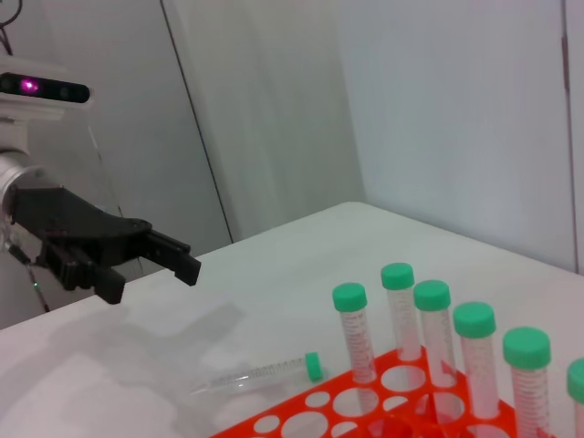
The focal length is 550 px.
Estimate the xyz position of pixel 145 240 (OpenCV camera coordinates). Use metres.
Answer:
(-0.110, 0.014, 0.399)

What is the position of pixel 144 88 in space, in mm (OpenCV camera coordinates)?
(-415, -356, 1499)

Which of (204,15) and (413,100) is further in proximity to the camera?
(204,15)

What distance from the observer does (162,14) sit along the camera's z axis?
4.860 feet

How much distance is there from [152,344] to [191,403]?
12.9 centimetres

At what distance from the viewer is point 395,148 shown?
29.83 inches

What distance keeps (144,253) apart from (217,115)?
3.626 ft

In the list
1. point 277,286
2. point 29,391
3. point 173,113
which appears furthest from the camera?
point 173,113

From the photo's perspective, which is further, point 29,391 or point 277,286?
point 277,286

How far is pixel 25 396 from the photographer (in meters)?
0.550

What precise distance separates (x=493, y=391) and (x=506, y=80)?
0.357 meters

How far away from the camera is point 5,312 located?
1488 millimetres

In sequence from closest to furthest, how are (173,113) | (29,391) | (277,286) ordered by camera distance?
1. (29,391)
2. (277,286)
3. (173,113)

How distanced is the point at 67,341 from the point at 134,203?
97.8 centimetres

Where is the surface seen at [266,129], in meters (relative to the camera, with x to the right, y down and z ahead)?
(-0.069, -0.201, 1.210)

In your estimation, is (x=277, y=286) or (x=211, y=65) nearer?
(x=277, y=286)

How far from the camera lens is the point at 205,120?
1566 millimetres

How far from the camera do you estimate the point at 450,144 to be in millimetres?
654

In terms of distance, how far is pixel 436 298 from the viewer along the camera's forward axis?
0.944ft

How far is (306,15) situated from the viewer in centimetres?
90.2

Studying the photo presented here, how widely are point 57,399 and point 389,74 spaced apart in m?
0.529

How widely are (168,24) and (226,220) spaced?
58.5 cm

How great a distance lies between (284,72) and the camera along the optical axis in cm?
104.4
